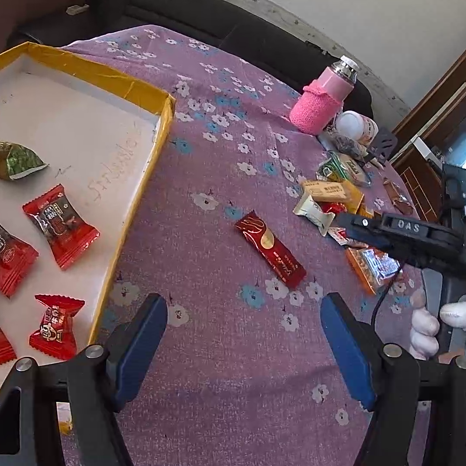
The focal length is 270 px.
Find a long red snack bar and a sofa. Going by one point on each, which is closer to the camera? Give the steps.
Long red snack bar: at (272, 249), depth ~ 25.6 cm
Sofa: at (213, 17), depth ~ 111.7 cm
Compare the depths: 25.6 < 111.7
Closer to the camera: long red snack bar
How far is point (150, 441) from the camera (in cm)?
11.3
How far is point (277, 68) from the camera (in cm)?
132.9
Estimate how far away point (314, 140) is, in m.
0.509
